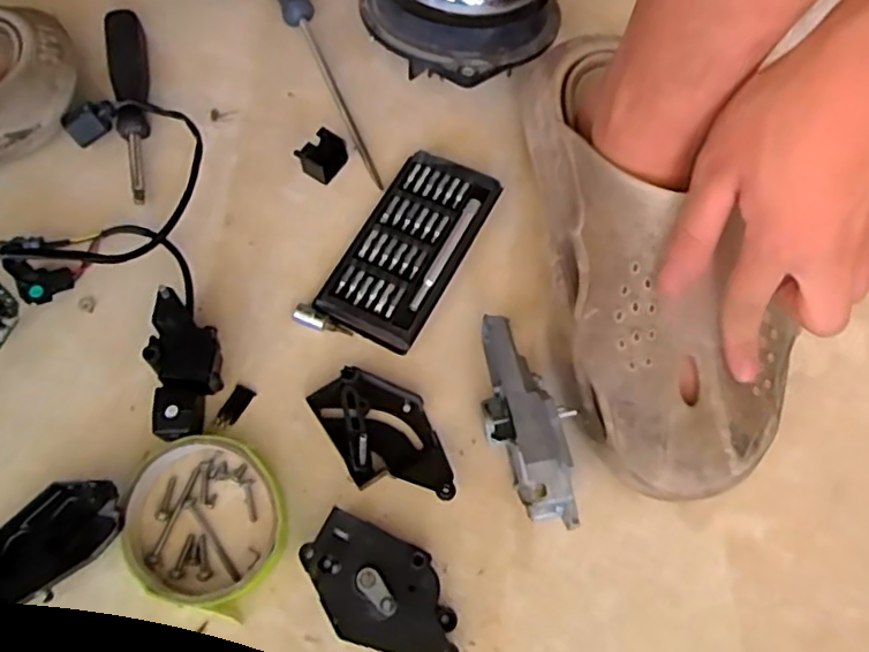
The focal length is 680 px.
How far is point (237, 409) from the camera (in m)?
0.386
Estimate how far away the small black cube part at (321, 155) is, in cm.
43.8
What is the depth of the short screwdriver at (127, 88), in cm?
44.9
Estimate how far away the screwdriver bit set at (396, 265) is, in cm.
41.8
